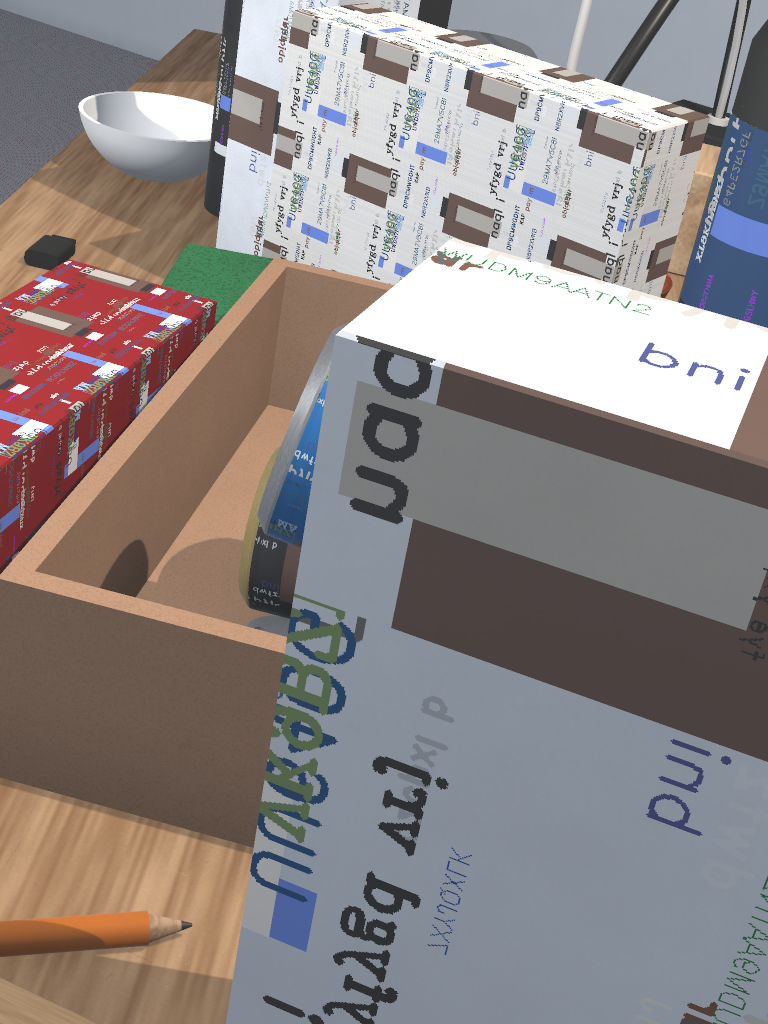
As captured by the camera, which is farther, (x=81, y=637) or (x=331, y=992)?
(x=81, y=637)

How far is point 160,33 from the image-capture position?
186.15 inches

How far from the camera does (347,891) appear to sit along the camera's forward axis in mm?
302

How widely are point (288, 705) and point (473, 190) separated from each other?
46.5cm

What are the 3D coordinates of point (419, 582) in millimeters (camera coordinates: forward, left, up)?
(263, -6, -13)

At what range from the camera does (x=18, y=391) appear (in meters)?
0.53

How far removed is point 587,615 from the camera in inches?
9.98

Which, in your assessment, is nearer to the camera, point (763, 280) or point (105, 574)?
point (105, 574)

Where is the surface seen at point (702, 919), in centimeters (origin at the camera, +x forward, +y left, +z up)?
(27.2, -5.9, -7.6)

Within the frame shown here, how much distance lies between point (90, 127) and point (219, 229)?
146 millimetres

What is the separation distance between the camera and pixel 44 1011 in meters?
0.35

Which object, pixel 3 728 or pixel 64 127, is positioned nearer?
pixel 3 728

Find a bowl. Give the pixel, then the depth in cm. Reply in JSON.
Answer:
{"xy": [150, 122], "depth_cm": 102.3}

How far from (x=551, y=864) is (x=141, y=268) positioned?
0.63 m

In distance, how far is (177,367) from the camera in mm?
614

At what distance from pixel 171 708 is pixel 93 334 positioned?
205 millimetres

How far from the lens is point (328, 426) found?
0.26 meters

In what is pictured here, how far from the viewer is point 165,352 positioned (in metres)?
0.60
